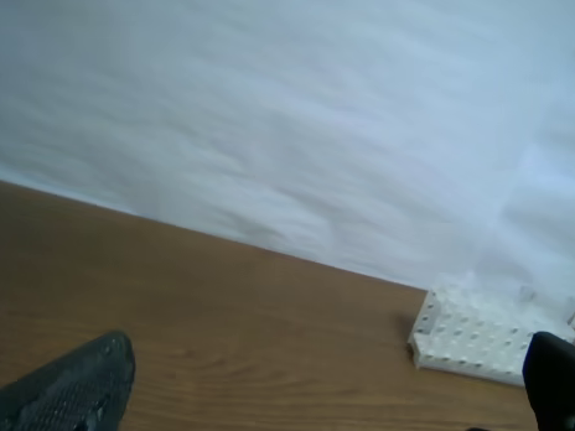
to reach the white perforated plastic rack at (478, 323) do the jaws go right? Yes.
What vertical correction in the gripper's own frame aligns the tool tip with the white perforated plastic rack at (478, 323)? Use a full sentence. The up/down move of the end effector in its own frame that lines it up with the white perforated plastic rack at (478, 323) is 26.0 centimeters down.
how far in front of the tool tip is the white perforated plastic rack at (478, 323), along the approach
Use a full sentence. In the gripper's forward direction, the gap from the tips to the white perforated plastic rack at (478, 323) measures 30.4 centimeters.
